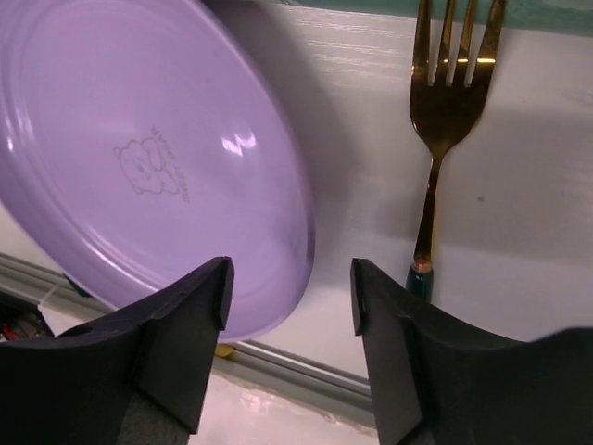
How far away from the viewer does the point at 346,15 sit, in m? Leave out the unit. 0.117
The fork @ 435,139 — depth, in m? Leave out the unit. 0.126
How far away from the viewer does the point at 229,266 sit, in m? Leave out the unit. 0.153
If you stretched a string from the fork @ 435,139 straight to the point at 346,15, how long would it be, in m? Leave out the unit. 0.051
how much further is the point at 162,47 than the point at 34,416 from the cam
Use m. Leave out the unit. 0.098
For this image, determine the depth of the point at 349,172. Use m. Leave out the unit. 0.149
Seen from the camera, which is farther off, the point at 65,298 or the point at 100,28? point at 65,298
